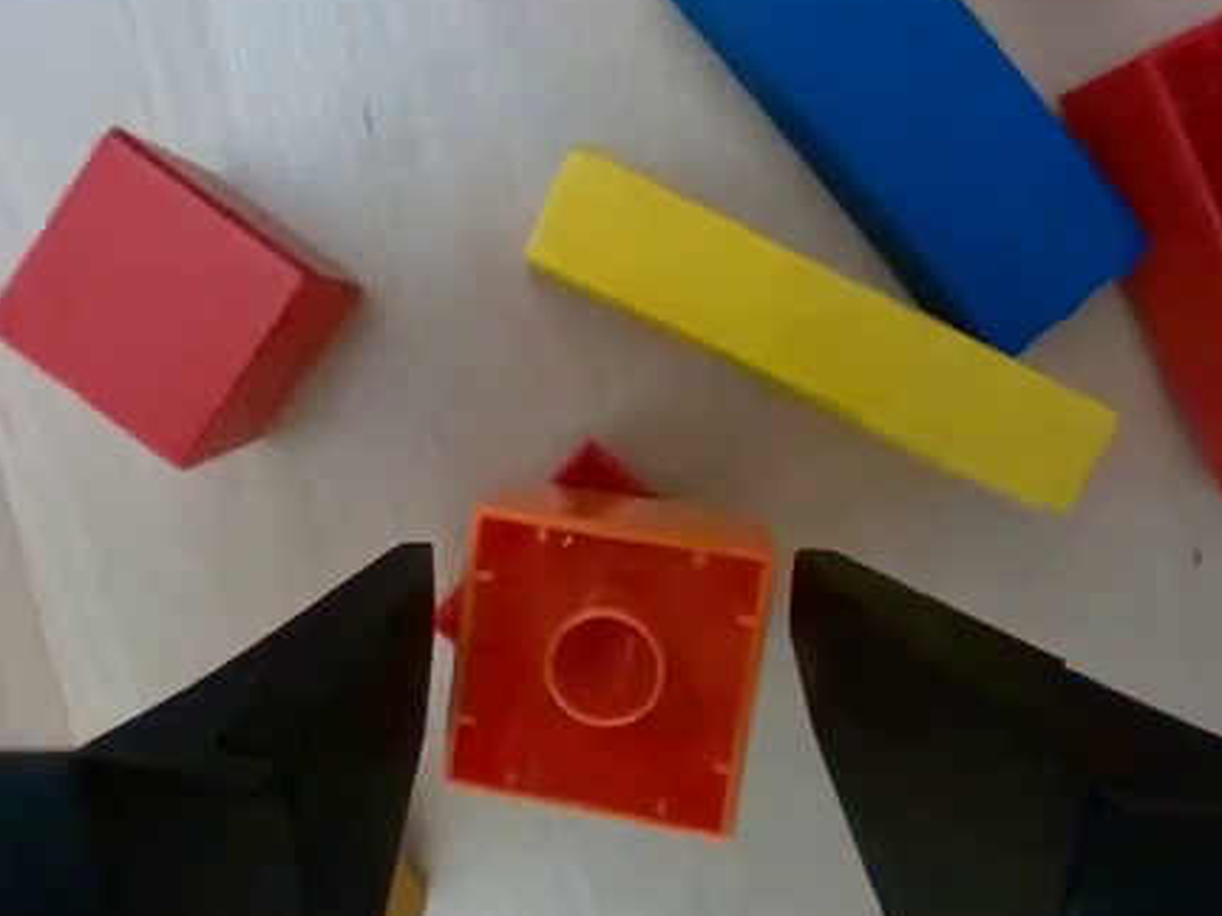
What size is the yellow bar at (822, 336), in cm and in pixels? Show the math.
Real span ≈ 7.4 cm
Endpoints: (549, 202), (1091, 469)
Span in pixels = √((1091 − 549)² + (469 − 202)²) = 604 px
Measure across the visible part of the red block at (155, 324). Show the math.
Real span ≈ 3.1 cm
Endpoints: (97, 407), (243, 201)
Span in pixels = √((243 − 97)² + (407 − 201)²) = 252 px
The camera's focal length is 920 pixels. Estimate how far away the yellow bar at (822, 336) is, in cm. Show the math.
Depth = focal length × real span / span in pixels = 920 × 7.4 / 604 = 11.3 cm
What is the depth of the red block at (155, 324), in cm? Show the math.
Depth = focal length × real span / span in pixels = 920 × 3.1 / 252 = 11.3 cm
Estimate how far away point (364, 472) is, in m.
0.141
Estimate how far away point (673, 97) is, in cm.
13.4
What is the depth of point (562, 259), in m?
0.113
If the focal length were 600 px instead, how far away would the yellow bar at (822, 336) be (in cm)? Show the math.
Depth = focal length × real span / span in pixels = 600 × 7.4 / 604 = 7.4 cm
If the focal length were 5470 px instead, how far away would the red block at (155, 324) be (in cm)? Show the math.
Depth = focal length × real span / span in pixels = 5470 × 3.1 / 252 = 67.3 cm
